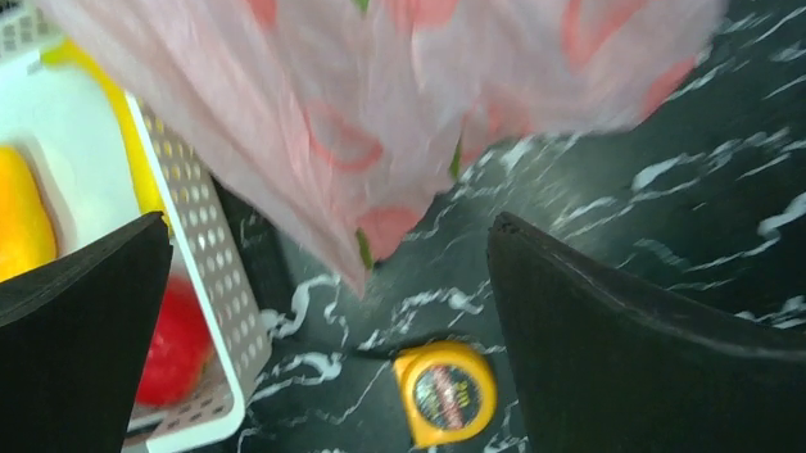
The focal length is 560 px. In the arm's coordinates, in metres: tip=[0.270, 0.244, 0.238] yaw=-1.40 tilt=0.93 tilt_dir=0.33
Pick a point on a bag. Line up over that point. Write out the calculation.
Bag: pixel (368, 3)
Going straight down, the gripper lands at: (383, 191)
Offset right in the image ≈ -0.006 m
Offset up in the image ≈ 0.113 m
Image right, in the arm's axes = (cos(yaw), sin(yaw)) = (cos(-1.40), sin(-1.40)) = (0.170, -0.985)
Image up, in the arm's axes = (-sin(yaw), cos(yaw)) = (0.985, 0.170)
Move = offset right * image right + offset up * image up = -0.006 * (0.170, -0.985) + 0.113 * (0.985, 0.170) = (0.110, 0.025) m
Target = tip + move = (0.270, 0.244) + (0.110, 0.025) = (0.380, 0.269) m
Length of the move = sqrt(0.110^2 + 0.025^2) = 0.113 m
Lined up already (within 0.02 m)? 0.113 >= 0.02, so no
